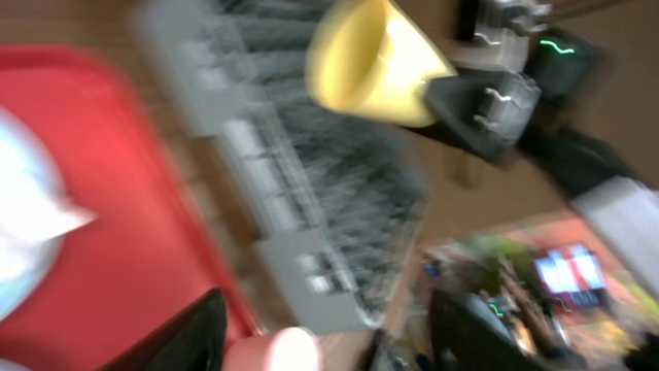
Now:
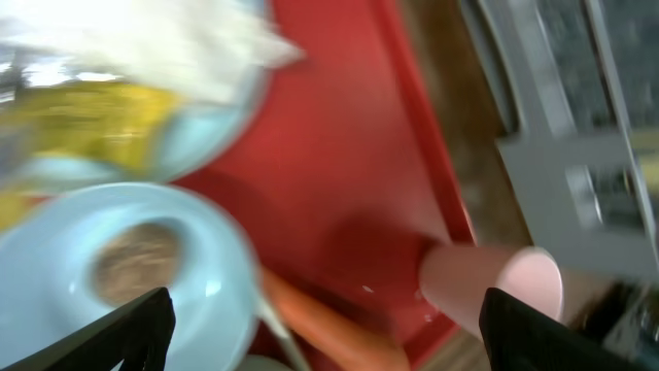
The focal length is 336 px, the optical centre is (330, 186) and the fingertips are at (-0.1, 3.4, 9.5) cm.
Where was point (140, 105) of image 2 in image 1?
out of view
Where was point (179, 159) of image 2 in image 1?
out of view
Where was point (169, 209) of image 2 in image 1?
out of view
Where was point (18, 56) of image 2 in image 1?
out of view
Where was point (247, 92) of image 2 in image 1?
[39, 258]
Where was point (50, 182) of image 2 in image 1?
out of view
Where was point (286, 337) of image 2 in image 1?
out of view
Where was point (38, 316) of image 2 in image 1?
out of view
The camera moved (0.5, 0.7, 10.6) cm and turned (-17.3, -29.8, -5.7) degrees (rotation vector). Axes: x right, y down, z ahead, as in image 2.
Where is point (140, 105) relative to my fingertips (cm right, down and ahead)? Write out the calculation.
In image 1: out of view, so can't triangulate
Depth by eye ≈ 17.1 cm
Right of the camera ≈ -9.8 cm
Down from the camera ≈ -4.2 cm
Offset = (right, down, depth) − fingertips = (-9.8, -4.2, 17.1) − (-0.1, 3.4, 9.5) = (-9.7, -7.6, 7.6) cm
If I closed now, would that point be between the fingertips? no
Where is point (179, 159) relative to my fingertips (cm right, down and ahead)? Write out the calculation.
In image 1: out of view, so can't triangulate
Depth by eye ≈ 19.5 cm
Right of the camera = (x − centre x) × depth / focal length = (179 − 330) × 19.5 / 336 = -8.8 cm
Down from the camera = (y − centre y) × depth / focal length = (159 − 186) × 19.5 / 336 = -1.6 cm
Offset = (right, down, depth) − fingertips = (-8.8, -1.6, 19.5) − (-0.1, 3.4, 9.5) = (-8.7, -5.0, 10.0) cm
If I closed now, would that point be between the fingertips? no
